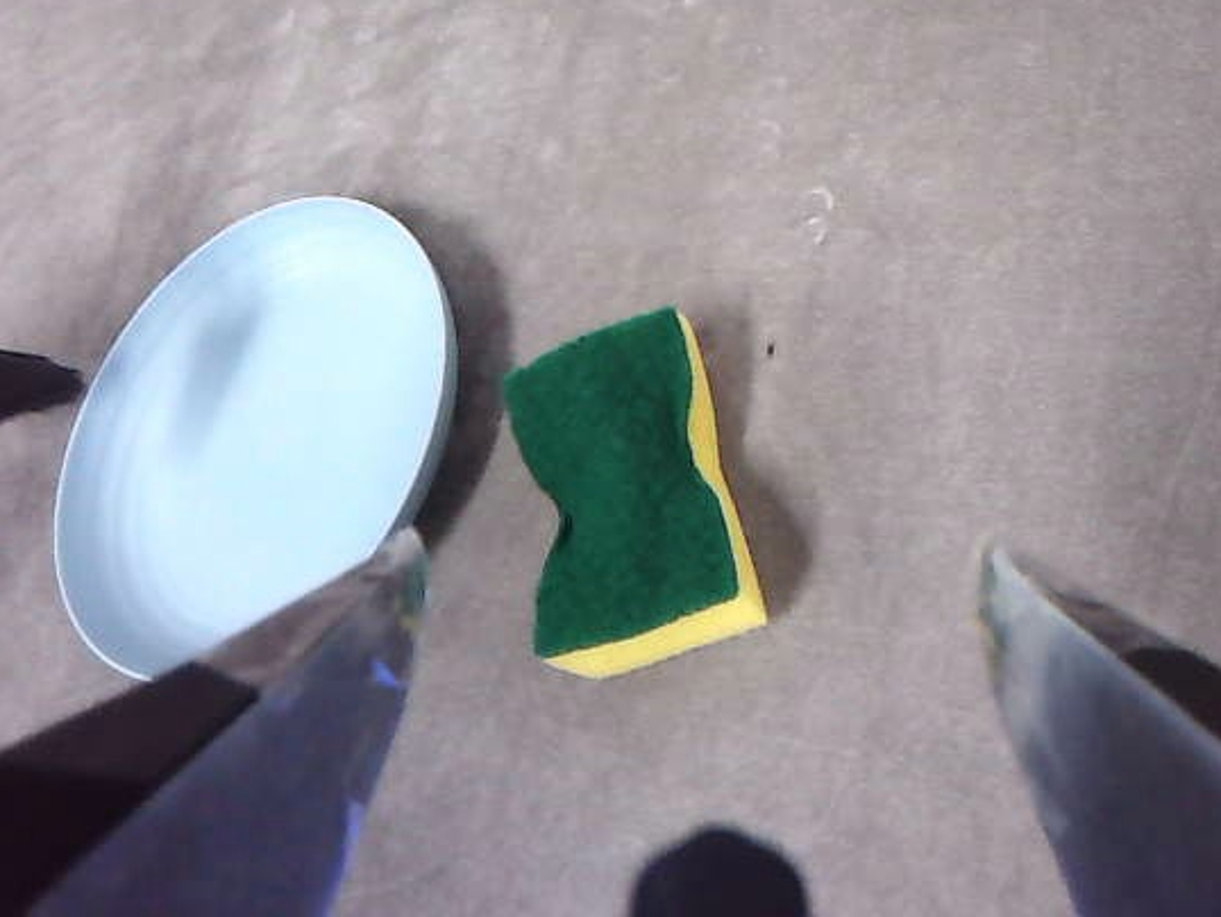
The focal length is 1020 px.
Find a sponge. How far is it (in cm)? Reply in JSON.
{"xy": [647, 582], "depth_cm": 29.0}
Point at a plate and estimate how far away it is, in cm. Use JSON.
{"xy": [259, 434], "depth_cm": 43.3}
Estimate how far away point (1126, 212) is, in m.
0.31
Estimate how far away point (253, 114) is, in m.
0.53
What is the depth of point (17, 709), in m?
0.44
